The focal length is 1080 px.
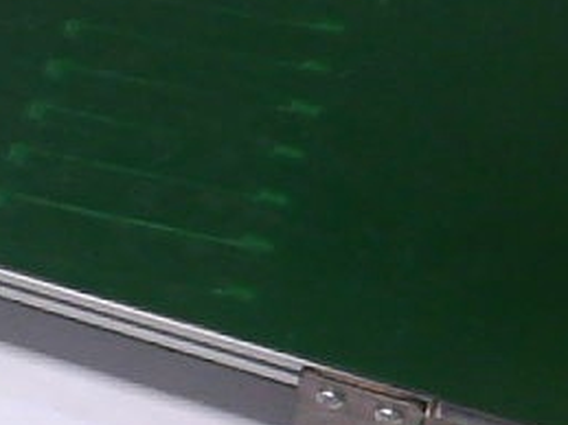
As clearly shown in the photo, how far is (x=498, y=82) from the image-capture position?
318 mm

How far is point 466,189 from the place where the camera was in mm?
303

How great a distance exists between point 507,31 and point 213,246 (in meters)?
0.11

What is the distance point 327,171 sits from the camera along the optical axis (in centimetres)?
30.4

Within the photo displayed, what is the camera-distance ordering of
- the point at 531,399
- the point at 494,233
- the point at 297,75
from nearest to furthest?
1. the point at 531,399
2. the point at 494,233
3. the point at 297,75

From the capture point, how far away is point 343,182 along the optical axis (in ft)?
0.99

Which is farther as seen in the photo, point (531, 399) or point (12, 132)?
point (12, 132)

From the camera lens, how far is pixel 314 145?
30.7 centimetres

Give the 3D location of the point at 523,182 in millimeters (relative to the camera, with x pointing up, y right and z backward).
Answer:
(8, 65, -304)

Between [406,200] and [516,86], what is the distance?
0.05m

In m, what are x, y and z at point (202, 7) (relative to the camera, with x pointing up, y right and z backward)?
(0.061, -0.024, -0.326)

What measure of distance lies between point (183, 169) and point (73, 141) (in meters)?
0.03

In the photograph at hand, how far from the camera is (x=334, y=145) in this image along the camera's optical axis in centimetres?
30.7

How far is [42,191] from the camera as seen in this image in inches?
11.73

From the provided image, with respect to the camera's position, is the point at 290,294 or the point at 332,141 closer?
the point at 290,294

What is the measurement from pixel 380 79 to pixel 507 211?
0.173 feet

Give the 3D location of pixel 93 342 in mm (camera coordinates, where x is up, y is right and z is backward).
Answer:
(-43, -63, -352)

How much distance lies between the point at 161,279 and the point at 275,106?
0.204ft

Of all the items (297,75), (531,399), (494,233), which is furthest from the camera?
(297,75)

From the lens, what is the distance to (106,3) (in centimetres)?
32.6

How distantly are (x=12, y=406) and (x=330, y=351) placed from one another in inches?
4.72

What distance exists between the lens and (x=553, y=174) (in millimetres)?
305

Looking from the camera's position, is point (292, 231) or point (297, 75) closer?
point (292, 231)
